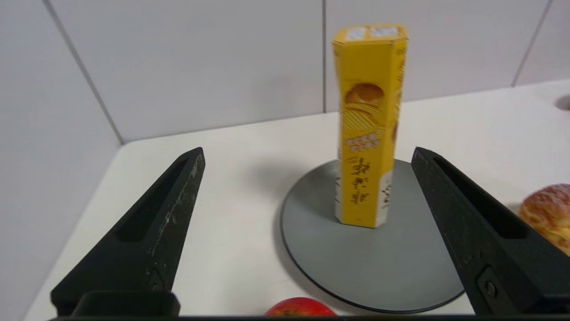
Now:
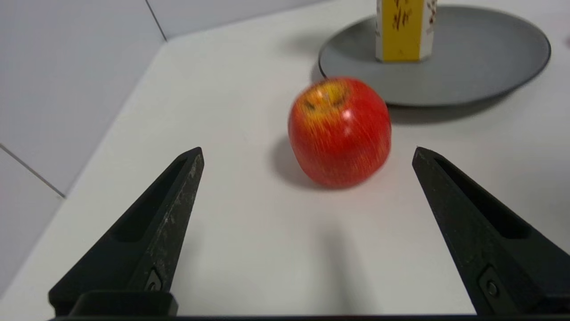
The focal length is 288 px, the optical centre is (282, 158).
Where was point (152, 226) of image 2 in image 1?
on the gripper
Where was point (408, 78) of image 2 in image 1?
[365, 250]
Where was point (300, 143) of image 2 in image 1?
out of view
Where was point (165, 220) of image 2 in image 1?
on the gripper
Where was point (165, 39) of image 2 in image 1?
[122, 143]
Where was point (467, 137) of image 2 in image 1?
out of view
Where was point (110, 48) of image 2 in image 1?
[58, 178]
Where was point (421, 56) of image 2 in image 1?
[376, 225]
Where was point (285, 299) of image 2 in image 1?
out of view
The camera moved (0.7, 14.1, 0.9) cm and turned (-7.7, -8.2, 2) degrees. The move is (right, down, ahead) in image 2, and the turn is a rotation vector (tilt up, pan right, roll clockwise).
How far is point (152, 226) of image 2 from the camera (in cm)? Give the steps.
Match in image 1: it moves with the camera, so can't triangulate
Depth ≈ 7.8 cm
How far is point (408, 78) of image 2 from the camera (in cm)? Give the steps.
Match in image 1: (365, 250)
Lens distortion: small
With the camera's turn undone = (365, 250) rotated by (7.7, 8.2, -2) degrees = (411, 209)
Shift in y = 209 - 78 = 131 px
Pixels from centre = 209 - 158 = 51 px
Depth = (focal length · move down - pixels from centre · move ahead) / shift = (288 · 14.1 - 51 · 0.9) / 131 = (4060.8 - 45.9) / 131 = 4014.9 / 131 = 30.6 cm
